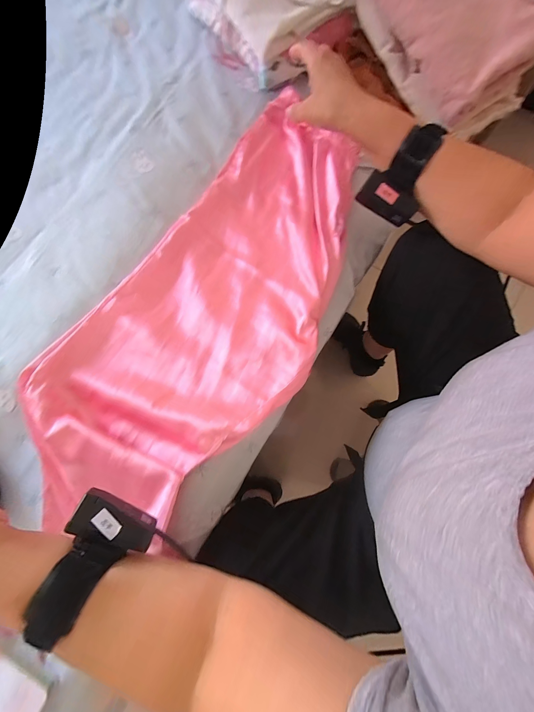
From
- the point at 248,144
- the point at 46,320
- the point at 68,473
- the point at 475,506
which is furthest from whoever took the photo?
the point at 248,144

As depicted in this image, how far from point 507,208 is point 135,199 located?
462 mm

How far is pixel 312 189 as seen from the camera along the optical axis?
0.393m

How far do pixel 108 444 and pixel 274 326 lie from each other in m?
0.261

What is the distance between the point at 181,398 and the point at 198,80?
19.74 inches

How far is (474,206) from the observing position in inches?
10.55

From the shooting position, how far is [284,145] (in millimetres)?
413

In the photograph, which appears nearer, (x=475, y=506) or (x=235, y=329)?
(x=475, y=506)

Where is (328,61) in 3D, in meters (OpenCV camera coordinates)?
(0.070, -0.335, 0.298)

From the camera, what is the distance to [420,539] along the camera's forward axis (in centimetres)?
20.1

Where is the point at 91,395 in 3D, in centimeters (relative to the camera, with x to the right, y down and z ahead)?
(-23.1, 5.2, 34.4)

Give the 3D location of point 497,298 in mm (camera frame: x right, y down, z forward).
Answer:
(323, -81, 368)

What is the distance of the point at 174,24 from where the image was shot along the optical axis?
18.11 inches

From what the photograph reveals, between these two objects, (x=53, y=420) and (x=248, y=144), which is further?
(x=248, y=144)

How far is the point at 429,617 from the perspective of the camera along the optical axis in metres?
0.162

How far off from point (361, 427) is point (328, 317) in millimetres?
457

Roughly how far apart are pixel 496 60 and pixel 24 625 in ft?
2.418

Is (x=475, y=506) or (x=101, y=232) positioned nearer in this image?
(x=475, y=506)

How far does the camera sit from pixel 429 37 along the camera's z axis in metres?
0.336

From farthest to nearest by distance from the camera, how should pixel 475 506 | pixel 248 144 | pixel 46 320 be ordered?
pixel 248 144 → pixel 46 320 → pixel 475 506

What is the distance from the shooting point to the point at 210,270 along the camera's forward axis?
0.379 meters

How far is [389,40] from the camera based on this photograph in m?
0.360

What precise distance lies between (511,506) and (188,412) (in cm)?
31.1
